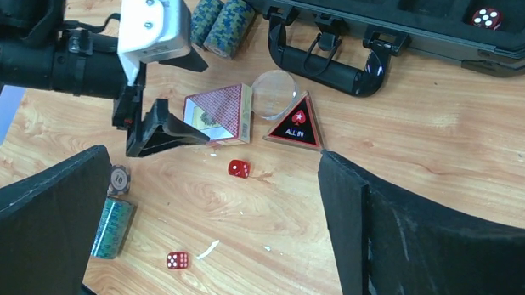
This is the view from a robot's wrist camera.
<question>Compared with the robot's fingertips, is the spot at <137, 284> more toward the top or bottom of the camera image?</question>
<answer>The spot at <137, 284> is nearer the bottom of the camera image than the robot's fingertips.</answer>
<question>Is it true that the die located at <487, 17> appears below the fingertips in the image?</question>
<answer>No.</answer>
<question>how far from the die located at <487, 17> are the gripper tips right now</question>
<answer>258 mm, roughly.</answer>
